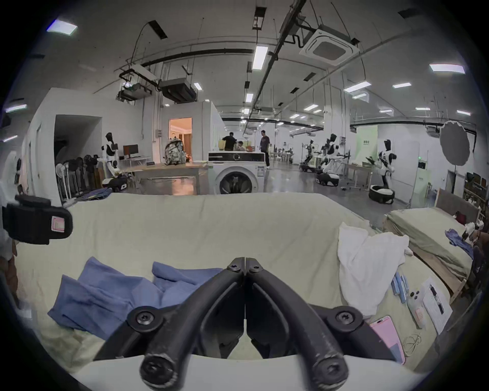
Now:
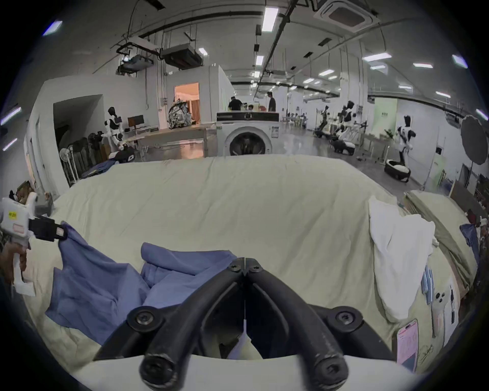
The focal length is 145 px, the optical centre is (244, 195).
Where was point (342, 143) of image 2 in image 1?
[326, 175]
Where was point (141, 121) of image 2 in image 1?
[136, 151]
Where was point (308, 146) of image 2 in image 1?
[295, 180]
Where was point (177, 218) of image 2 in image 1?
[179, 244]
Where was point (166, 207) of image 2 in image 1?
[168, 235]
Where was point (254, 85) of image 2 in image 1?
[244, 121]
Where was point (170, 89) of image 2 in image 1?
[165, 122]
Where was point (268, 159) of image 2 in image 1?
[253, 197]
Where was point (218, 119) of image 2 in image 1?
[209, 159]
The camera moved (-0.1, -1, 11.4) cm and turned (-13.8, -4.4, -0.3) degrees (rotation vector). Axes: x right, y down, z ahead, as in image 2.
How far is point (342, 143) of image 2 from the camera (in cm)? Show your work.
Match in image 1: (326, 175)
Lens distortion: too large to triangulate
Depth ≈ 315.1 cm
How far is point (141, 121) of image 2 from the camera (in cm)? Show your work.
Match in image 1: (136, 151)
Lens distortion: too large to triangulate
Depth ≈ 411.6 cm
